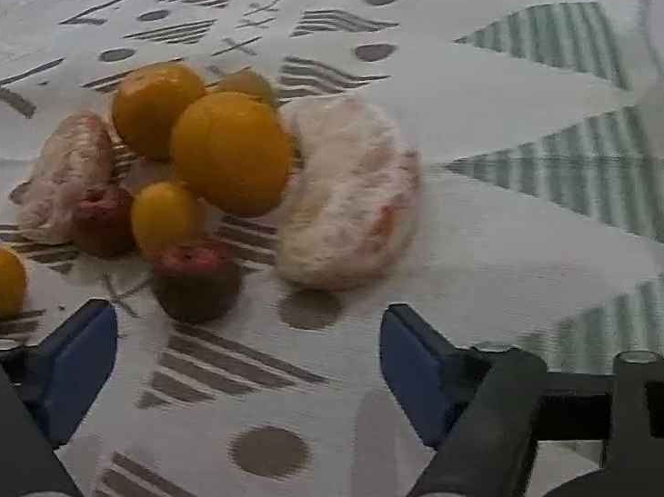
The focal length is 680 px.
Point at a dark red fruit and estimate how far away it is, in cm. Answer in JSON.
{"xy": [193, 280], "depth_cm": 19.0}
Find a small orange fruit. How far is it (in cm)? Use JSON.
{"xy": [153, 95], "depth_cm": 25.3}
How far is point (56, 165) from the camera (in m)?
0.247
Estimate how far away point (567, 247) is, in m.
0.186
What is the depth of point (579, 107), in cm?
23.5
